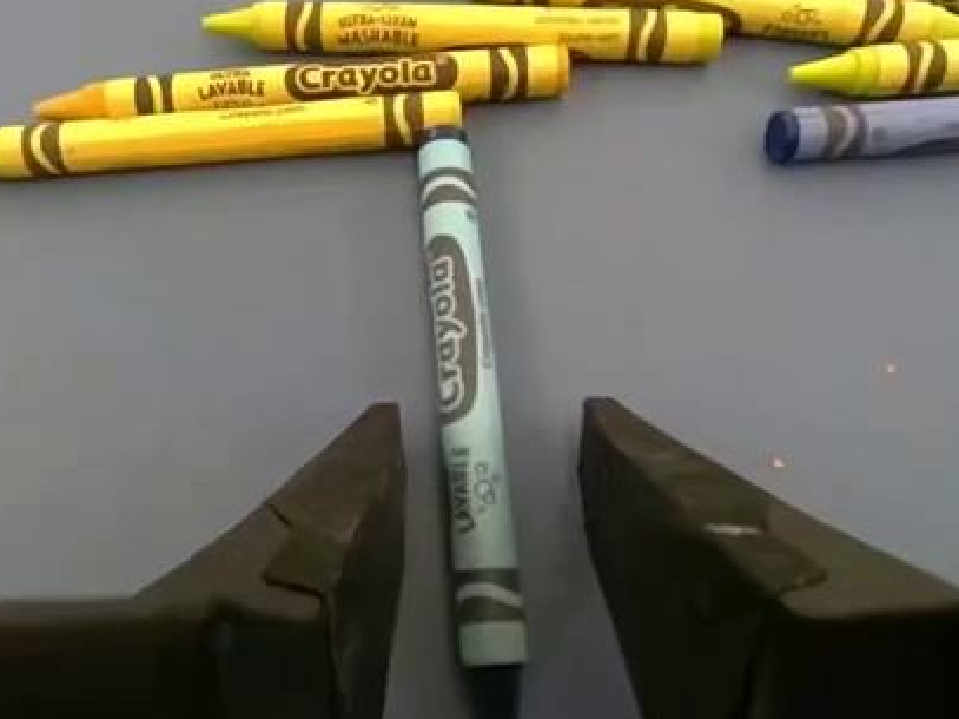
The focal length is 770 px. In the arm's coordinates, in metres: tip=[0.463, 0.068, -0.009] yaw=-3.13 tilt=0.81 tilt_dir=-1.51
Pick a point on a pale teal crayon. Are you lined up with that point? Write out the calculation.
Pale teal crayon: pixel (460, 411)
Going straight down, the gripper lands at: (486, 451)
Gap right in the image ~ -0.003 m
Gap up in the image ~ 0.005 m
Image right, in the arm's axes = (cos(yaw), sin(yaw)) = (cos(-3.13), sin(-3.13)) = (-1.000, -0.012)
Image up, in the arm's axes = (-sin(yaw), cos(yaw)) = (0.012, -1.000)
Move = gap right * image right + gap up * image up = -0.003 * (-1.000, -0.012) + 0.005 * (0.012, -1.000) = (0.003, -0.005) m
Goal = tip + move = (0.463, 0.068) + (0.003, -0.005) = (0.466, 0.063) m
Length of the move = sqrt(0.003**2 + (-0.005)**2) = 0.006 m
Lined up (within 0.02 m)? 0.006 < 0.02, so yes
